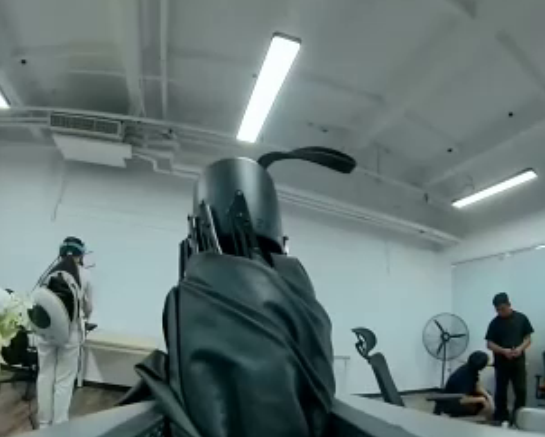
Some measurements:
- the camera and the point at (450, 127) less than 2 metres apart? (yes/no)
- no
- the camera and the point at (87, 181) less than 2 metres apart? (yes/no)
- no
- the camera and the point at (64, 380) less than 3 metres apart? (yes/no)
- yes
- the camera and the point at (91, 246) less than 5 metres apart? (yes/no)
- yes
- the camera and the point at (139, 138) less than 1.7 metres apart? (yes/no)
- no
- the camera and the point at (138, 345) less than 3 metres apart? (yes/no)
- yes
